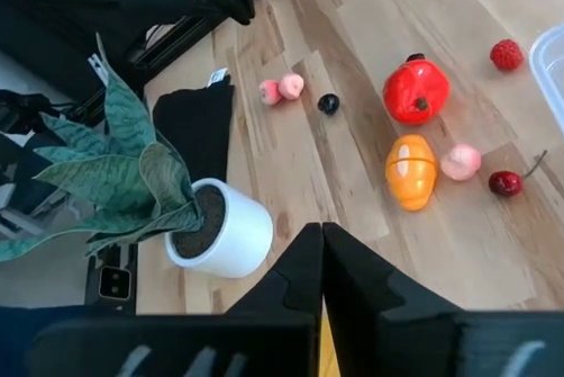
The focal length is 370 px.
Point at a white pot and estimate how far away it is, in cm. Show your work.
Position in the image: (234, 257)
Edges: (201, 270), (243, 195)
Apparent size = √((243 - 201)² + (270 - 195)²) = 86 px
Real size ≈ 8.8 cm
Distance from the camera = focal length × real size / apparent size = 370 × 8.8 / 86 = 37.9 cm
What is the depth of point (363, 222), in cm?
35.9
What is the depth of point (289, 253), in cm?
8.3
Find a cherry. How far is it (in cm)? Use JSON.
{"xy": [506, 180], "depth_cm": 28.6}
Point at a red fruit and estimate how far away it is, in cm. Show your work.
Position in the image: (506, 54)
Edges: (498, 42), (515, 68)
Apparent size = √((515 - 498)² + (68 - 42)²) = 31 px
Real size ≈ 2.8 cm
Distance from the camera = focal length × real size / apparent size = 370 × 2.8 / 31 = 33.4 cm
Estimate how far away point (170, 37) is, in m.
0.736
